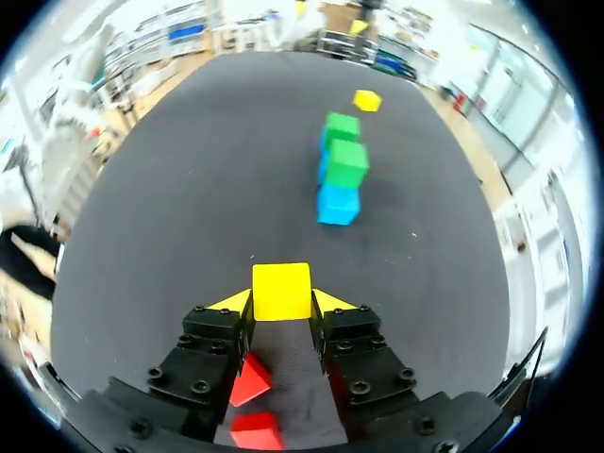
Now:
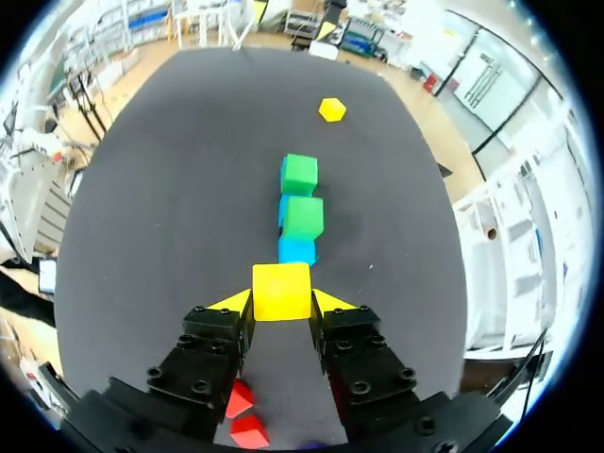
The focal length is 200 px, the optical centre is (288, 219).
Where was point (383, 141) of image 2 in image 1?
[417, 131]
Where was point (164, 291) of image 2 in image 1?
[186, 240]
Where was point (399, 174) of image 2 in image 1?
[435, 159]
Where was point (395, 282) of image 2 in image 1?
[441, 258]
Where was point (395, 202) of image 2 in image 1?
[434, 182]
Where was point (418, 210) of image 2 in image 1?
[456, 194]
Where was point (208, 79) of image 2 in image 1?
[250, 73]
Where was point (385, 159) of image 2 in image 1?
[420, 145]
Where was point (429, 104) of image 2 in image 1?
[460, 122]
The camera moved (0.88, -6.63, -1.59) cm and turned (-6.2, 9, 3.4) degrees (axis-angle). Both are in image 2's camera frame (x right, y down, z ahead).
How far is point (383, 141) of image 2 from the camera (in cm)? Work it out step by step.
Same point in image 1: (417, 131)
Lens distortion: too large to triangulate
Depth ≈ 32.3 cm
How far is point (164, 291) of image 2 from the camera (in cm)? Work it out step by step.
Same point in image 1: (186, 240)
Lens distortion: too large to triangulate
Depth ≈ 16.9 cm
